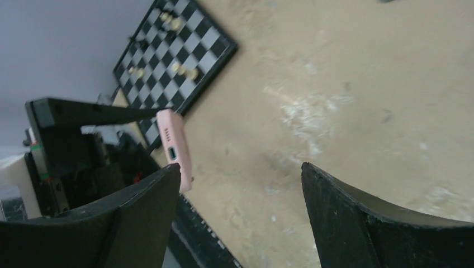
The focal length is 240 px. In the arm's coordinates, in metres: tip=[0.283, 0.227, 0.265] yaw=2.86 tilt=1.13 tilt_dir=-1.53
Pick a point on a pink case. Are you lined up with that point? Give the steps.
Pink case: at (173, 140)
Spot straight below the gripper: (334, 187)
Error right in the picture ≈ -0.070 m
Error up in the picture ≈ 0.035 m
Picture right, in the arm's axes = (cos(yaw), sin(yaw)) = (cos(2.86), sin(2.86)) = (-0.961, 0.278)
Picture up, in the arm's axes = (-sin(yaw), cos(yaw)) = (-0.278, -0.961)
Move = error right · picture right + error up · picture up = -0.070 · (-0.961, 0.278) + 0.035 · (-0.278, -0.961) = (0.058, -0.053) m
Target = tip + move = (0.283, 0.227) + (0.058, -0.053) = (0.341, 0.174) m
Length of the move = √(0.058² + (-0.053)²) = 0.079 m
Lined up (within 0.02 m)? 0.079 ≥ 0.02, so no
